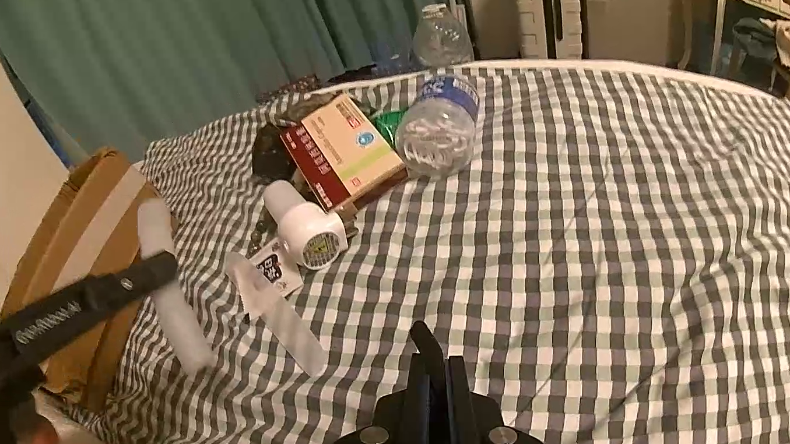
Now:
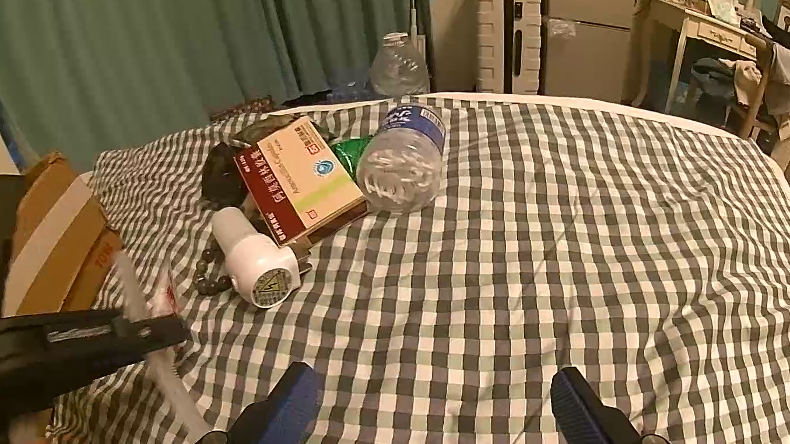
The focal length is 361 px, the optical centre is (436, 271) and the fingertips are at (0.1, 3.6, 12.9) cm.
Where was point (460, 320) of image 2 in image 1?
[494, 274]
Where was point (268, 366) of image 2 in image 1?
[318, 322]
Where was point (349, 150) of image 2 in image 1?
[389, 121]
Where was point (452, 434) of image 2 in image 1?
[483, 380]
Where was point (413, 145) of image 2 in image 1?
[447, 114]
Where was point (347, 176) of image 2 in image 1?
[387, 146]
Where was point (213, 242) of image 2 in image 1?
[266, 214]
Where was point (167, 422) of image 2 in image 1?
[226, 379]
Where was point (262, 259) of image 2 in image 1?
[310, 225]
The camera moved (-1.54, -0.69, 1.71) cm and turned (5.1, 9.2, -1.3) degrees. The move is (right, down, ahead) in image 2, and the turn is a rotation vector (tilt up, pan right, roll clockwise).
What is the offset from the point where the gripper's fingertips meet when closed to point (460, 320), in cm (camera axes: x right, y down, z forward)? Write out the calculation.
Same point in image 1: (494, 274)
Lens distortion: small
Corrected for the turn = (494, 274) rotated by (-5.1, -9.2, 1.3) degrees = (435, 307)
Parallax in x = 435 - 460 = -25 px
Pixels from centre = 435 - 436 = -1 px
Depth = (focal length · move right - pixels from centre · move ahead) / parallax = (361 · (-1.54) - (-1) · 1.71) / (-25) = (-555.94 - (-1.71)) / (-25) = -554.23 / (-25) = 22.2 cm
Right of the camera = (x - centre x) · depth / focal length = (460 - 436) · 22.2 / 361 = 1.5 cm
Down from the camera = (y - centre y) · depth / focal length = (320 - 271) · 22.2 / 361 = 3.0 cm
Offset = (right, down, depth) - fingertips = (1.5, 3.0, 22.2) - (0.1, 3.6, 12.9) = (1.4, -0.6, 9.3) cm
If I closed now, would that point be between the fingertips? no
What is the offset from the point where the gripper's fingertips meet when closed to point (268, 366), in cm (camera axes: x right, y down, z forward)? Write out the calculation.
Same point in image 1: (318, 322)
Lens distortion: too large to triangulate
Depth by eye ≈ 20.7 cm
Right of the camera ≈ -10.8 cm
Down from the camera ≈ 6.1 cm
Offset = (right, down, depth) - fingertips = (-10.8, 6.1, 20.7) - (0.1, 3.6, 12.9) = (-10.9, 2.5, 7.8) cm
If I closed now, would that point be between the fingertips? no
